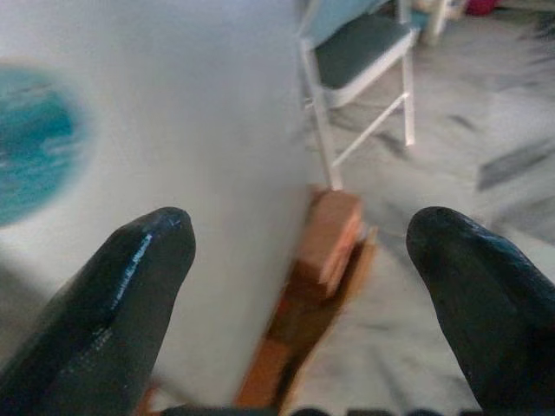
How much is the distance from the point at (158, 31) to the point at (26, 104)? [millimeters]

110 mm

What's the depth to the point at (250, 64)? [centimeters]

38.3 cm

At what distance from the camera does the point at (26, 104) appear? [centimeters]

16.5 cm

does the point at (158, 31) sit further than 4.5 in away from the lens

yes

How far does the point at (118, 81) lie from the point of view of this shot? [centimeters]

21.5 cm

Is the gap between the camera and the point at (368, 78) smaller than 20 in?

no

